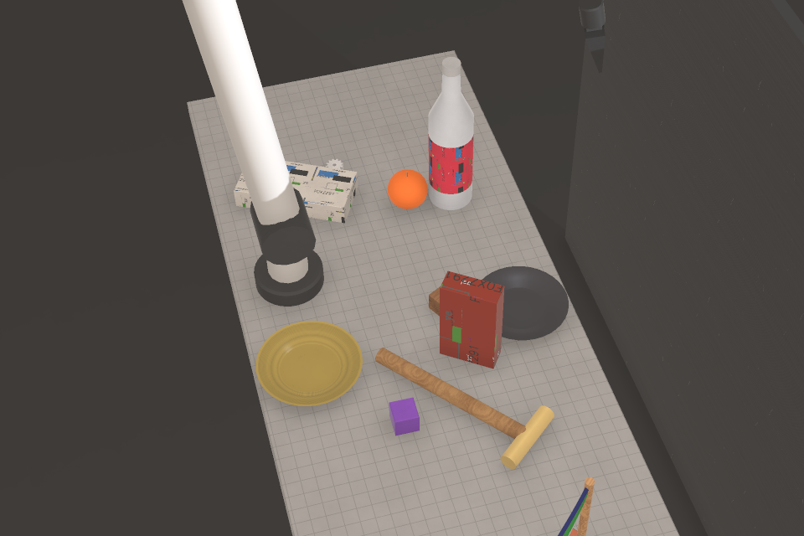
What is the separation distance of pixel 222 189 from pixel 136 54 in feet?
4.56

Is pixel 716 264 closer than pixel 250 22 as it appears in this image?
Yes

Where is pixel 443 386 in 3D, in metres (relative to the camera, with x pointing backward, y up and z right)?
(-2.041, -0.182, 0.064)

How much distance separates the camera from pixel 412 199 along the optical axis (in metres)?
2.29

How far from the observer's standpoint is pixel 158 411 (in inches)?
111.76

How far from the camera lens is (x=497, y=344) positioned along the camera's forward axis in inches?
81.52

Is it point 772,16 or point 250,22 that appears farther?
point 250,22

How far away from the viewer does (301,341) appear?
6.985 ft

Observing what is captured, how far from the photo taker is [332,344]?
2.12m

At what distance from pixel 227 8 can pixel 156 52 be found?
194.3 cm

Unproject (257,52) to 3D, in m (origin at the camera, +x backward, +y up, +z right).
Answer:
(-3.616, 0.587, -0.393)

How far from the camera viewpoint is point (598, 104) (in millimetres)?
2701

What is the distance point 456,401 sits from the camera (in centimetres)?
202.9

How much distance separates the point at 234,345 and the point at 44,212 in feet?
2.14

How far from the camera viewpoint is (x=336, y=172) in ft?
7.65

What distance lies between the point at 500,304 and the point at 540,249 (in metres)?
0.28

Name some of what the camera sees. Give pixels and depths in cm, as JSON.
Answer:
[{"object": "hammer", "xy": [475, 407], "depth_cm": 201.6}]

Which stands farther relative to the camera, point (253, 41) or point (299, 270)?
point (253, 41)
